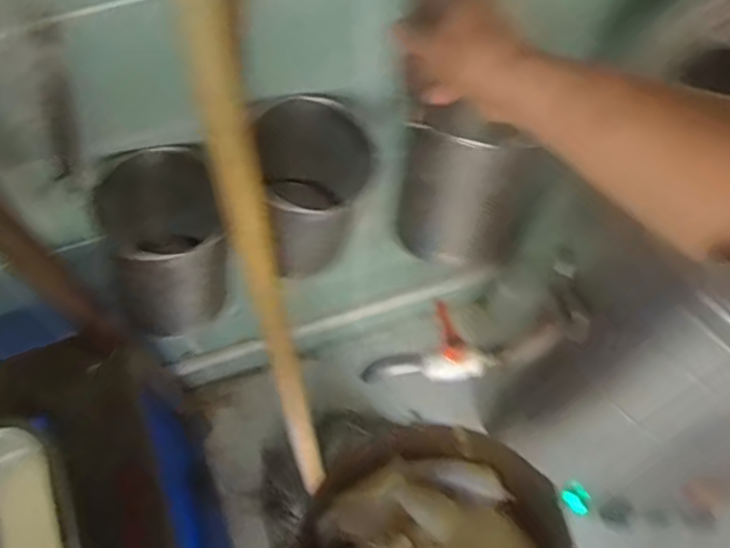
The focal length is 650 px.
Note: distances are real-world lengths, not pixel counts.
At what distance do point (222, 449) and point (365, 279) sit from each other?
40.2 cm

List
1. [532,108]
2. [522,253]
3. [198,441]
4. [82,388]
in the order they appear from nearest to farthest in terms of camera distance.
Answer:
[532,108] → [82,388] → [198,441] → [522,253]

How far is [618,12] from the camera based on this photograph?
0.674 m

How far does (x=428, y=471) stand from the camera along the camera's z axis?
533 mm

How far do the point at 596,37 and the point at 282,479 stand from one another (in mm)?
861

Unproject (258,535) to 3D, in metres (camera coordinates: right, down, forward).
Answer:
(-0.183, 0.448, 1.094)

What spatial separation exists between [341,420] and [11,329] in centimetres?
56.7

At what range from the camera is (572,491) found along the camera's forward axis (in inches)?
38.02

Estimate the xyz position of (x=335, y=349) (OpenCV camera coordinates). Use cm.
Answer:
(-5.4, 13.7, 117.2)

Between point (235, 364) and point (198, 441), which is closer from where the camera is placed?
point (198, 441)

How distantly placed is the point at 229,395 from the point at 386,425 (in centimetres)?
29.4

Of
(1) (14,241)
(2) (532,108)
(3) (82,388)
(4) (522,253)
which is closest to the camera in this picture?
(2) (532,108)

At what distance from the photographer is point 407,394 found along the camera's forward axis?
3.868 ft

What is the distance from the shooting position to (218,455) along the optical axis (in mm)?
1146

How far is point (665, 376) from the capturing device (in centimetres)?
116.2

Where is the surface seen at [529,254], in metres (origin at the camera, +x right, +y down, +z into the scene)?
(0.269, -0.031, 1.083)

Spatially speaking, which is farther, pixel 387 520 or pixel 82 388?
pixel 82 388

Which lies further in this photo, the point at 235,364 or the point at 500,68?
the point at 235,364

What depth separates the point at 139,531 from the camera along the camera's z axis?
62.1cm

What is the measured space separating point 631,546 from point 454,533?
2.496 ft

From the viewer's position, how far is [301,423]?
2.652 ft

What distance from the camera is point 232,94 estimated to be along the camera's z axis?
49.5 centimetres

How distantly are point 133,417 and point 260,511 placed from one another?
0.496 meters
